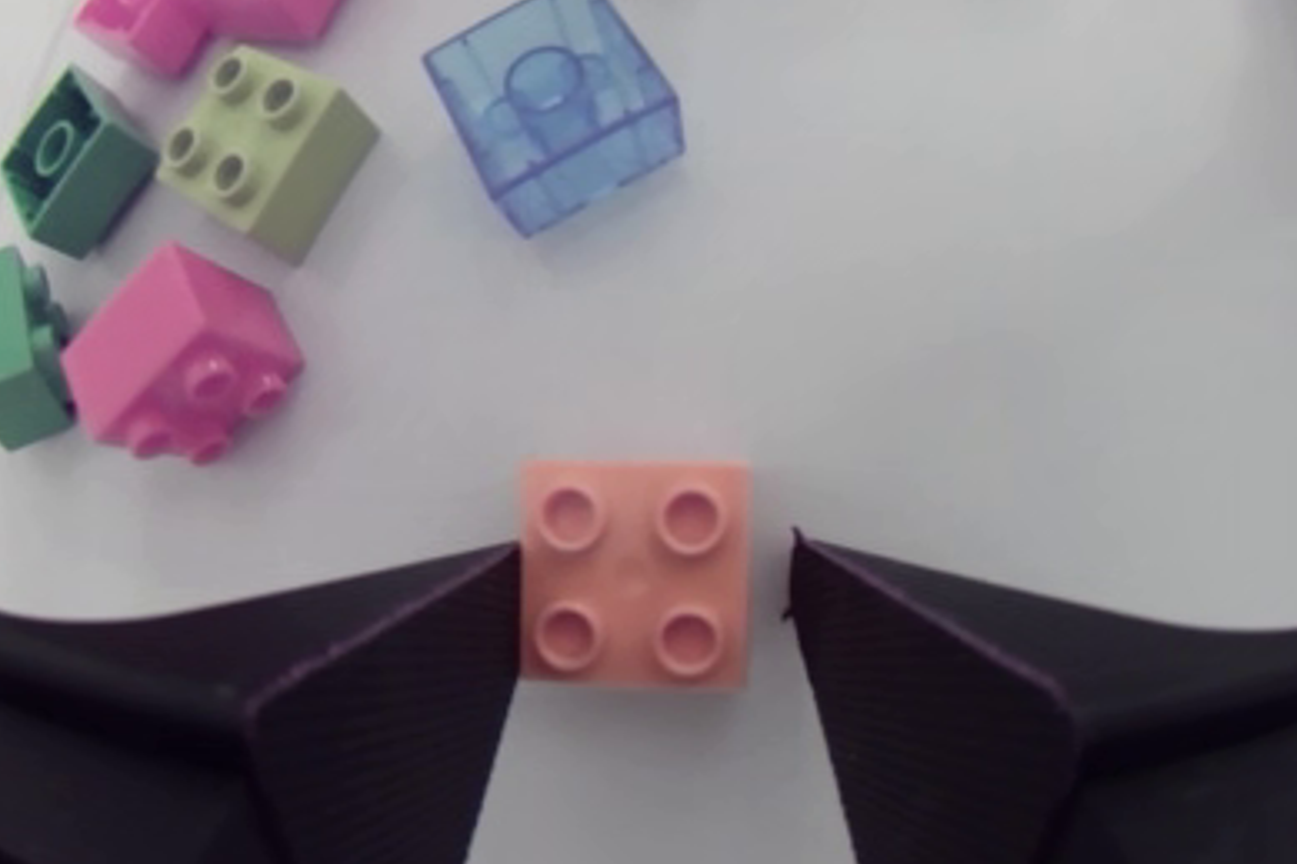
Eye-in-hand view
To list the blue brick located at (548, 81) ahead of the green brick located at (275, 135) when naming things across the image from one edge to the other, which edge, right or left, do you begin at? right
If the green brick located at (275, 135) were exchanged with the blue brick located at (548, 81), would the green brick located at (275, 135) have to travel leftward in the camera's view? no
